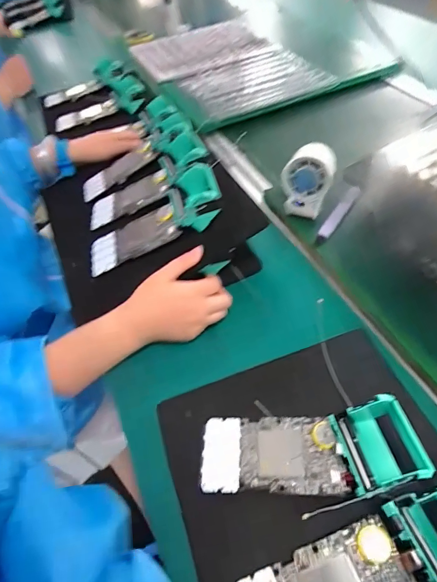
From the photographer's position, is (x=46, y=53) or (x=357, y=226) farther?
(x=46, y=53)

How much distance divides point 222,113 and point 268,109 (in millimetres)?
98

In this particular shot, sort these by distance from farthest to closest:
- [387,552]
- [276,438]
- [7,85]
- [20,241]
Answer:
[7,85] > [20,241] > [276,438] > [387,552]

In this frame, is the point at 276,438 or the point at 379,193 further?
the point at 379,193

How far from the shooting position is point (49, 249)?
2.156 feet

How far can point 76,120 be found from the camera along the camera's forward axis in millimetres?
853

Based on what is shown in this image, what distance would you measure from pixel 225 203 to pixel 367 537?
1.163ft

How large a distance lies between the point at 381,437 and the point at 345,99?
73.9 cm

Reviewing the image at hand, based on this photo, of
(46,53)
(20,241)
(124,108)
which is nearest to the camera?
(20,241)

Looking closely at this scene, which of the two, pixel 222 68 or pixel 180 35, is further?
pixel 180 35

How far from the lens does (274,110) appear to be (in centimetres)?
78.1

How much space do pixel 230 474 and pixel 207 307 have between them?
0.175 m

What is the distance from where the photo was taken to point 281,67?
885 millimetres

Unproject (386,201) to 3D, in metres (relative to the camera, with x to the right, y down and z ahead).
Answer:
(0.227, -0.121, 0.493)

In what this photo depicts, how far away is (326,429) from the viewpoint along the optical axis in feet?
1.131

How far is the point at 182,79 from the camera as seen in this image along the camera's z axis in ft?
3.022

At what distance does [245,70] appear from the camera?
0.895 m

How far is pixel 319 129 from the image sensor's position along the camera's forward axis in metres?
0.780

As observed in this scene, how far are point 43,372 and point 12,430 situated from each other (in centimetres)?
6.1

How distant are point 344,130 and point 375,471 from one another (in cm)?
68.0

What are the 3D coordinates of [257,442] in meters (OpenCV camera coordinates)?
(0.037, 0.145, 0.349)

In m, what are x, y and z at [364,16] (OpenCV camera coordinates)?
(0.827, -1.553, 2.066)

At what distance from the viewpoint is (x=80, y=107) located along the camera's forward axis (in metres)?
0.880
